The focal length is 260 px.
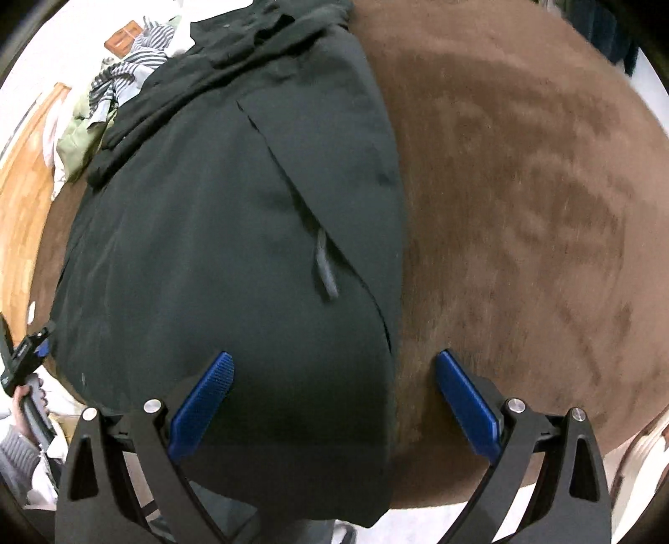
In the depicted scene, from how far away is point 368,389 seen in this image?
9.9cm

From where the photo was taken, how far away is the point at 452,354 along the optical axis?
0.093 meters

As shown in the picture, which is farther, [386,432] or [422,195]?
[422,195]

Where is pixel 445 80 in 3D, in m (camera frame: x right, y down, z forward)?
(0.083, -0.147, 0.134)

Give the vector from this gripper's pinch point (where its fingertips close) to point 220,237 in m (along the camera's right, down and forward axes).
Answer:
(-0.063, -0.059, 0.002)

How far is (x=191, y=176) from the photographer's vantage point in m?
0.166

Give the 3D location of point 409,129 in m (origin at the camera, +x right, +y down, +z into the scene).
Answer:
(0.045, -0.089, 0.130)

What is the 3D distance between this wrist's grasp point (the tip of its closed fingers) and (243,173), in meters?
0.118

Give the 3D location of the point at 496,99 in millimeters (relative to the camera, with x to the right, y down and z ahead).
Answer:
(114, -126, 120)

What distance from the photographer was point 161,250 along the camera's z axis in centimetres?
14.7

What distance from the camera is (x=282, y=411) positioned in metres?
0.101

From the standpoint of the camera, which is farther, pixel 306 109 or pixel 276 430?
pixel 306 109

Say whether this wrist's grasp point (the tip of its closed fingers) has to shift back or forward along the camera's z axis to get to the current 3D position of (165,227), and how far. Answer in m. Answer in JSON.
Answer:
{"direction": "forward", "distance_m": 0.024}

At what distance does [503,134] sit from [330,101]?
112mm

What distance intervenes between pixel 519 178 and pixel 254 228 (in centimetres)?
14.6

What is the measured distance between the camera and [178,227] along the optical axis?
148 millimetres

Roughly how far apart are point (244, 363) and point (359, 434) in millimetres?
61

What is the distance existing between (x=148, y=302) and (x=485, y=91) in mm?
276

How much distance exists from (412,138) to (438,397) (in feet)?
0.445

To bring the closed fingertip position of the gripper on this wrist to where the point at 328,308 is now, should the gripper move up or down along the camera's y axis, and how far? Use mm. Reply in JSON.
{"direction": "up", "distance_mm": 24}

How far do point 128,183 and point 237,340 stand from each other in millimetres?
277

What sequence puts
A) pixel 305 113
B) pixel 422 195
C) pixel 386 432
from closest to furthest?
pixel 386 432
pixel 422 195
pixel 305 113

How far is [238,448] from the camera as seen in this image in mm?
105

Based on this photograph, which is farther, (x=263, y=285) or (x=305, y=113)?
(x=305, y=113)

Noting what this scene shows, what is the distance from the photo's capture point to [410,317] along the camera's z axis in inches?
4.15

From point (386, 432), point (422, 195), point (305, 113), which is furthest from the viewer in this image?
point (305, 113)

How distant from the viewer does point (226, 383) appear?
100 mm
